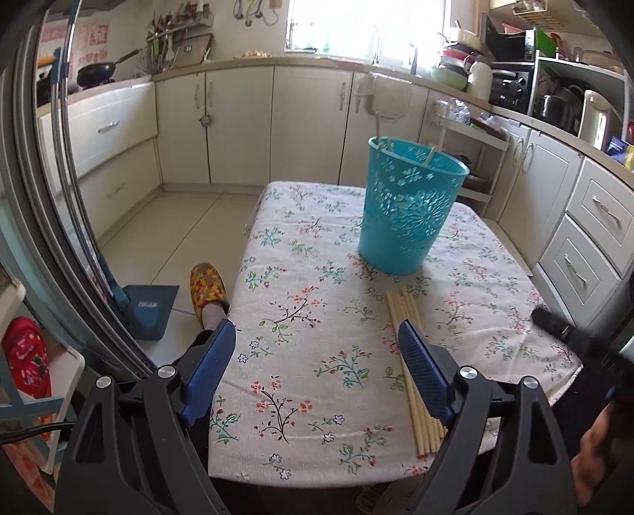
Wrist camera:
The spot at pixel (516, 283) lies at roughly 12.6 inches from the camera.
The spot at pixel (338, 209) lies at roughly 17.2 inches from the camera.
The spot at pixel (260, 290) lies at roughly 10.7 inches from the camera.
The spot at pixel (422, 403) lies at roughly 7.0 inches from the camera.
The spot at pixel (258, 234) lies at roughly 13.9 inches from the camera.
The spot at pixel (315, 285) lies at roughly 11.5 inches from the camera.
